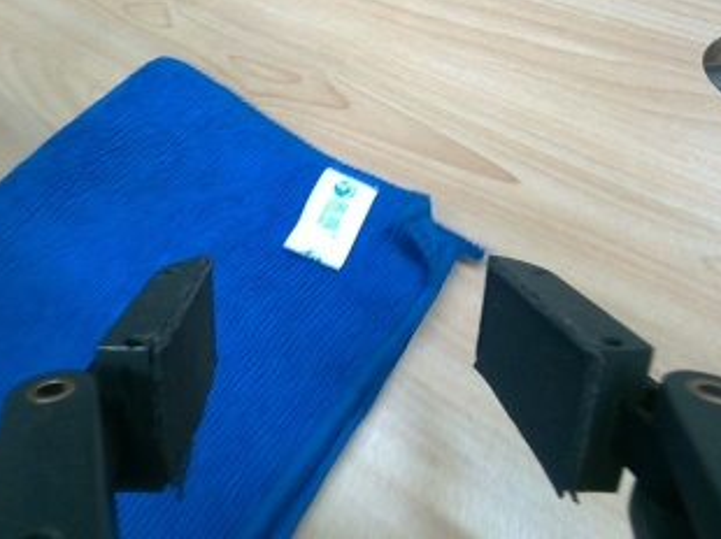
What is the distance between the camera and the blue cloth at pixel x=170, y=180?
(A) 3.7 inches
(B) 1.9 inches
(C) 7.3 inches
(C) 7.3 inches
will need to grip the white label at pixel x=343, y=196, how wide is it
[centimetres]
2.0 centimetres.
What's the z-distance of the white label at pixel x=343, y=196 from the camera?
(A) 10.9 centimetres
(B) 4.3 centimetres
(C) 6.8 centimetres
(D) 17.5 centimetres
(D) 17.5 centimetres
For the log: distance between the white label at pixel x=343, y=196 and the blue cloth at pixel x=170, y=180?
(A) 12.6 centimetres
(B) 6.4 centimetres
(B) 6.4 centimetres
